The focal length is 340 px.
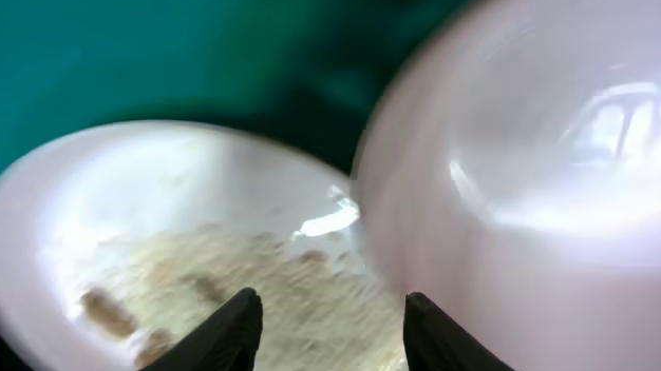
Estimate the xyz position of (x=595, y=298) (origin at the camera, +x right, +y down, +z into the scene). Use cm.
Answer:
(10.4, 4.5, 13.2)

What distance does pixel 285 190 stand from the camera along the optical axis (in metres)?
0.123

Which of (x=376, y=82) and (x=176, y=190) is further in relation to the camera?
(x=176, y=190)

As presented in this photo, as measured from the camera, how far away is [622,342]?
0.463 feet

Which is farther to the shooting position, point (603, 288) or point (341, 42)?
point (603, 288)

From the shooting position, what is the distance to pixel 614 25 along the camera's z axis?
92 millimetres

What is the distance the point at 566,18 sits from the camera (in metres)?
0.093

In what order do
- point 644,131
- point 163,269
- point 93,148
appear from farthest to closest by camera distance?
point 163,269
point 93,148
point 644,131

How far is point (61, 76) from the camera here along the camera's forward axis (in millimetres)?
116

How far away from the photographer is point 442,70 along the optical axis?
0.102 metres

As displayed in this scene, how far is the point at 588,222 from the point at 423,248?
0.186 feet

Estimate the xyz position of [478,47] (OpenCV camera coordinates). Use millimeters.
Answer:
(43, -40, 98)

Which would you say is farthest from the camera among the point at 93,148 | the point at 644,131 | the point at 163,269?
the point at 163,269

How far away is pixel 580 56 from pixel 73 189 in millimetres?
177

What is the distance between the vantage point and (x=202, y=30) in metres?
0.104

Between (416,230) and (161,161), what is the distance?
0.314 feet

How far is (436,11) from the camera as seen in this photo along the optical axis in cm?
9.6

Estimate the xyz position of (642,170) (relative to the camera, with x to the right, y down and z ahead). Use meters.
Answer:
(0.099, -0.005, 0.106)

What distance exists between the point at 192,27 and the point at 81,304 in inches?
5.49

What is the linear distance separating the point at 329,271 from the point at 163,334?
8.9 centimetres

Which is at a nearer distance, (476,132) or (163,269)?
(476,132)

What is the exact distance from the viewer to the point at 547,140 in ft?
0.349
